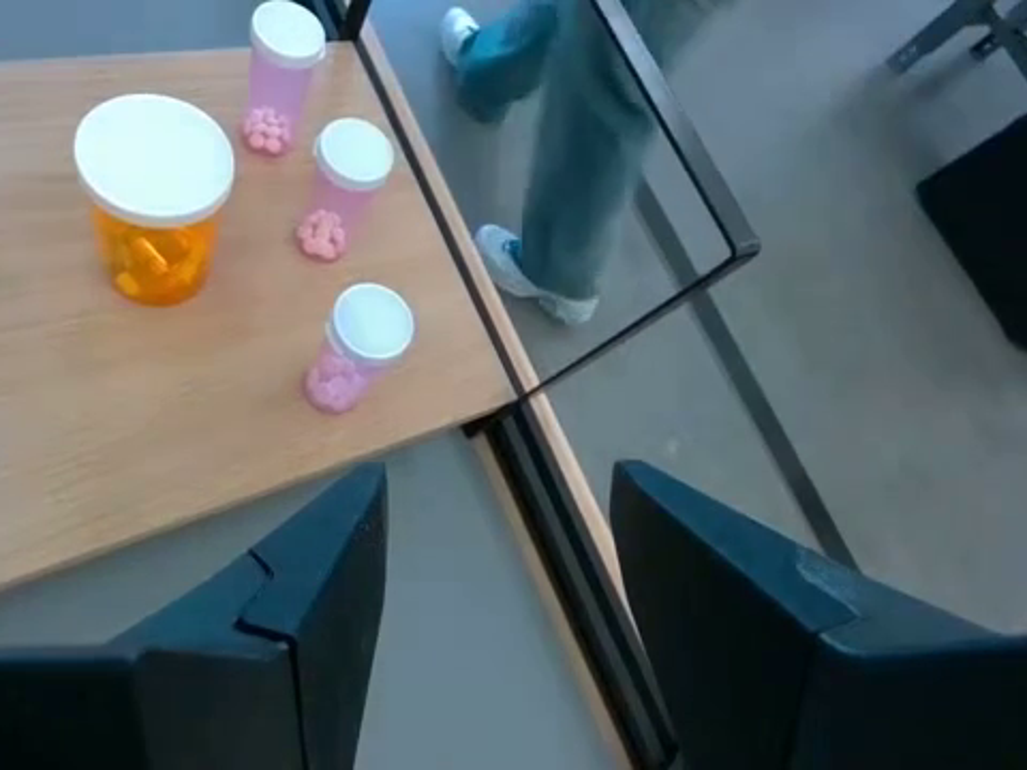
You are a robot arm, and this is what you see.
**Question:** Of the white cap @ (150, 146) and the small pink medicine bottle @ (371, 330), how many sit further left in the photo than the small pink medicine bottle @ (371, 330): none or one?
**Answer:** one

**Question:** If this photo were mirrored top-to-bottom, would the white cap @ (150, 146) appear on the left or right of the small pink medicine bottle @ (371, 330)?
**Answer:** left

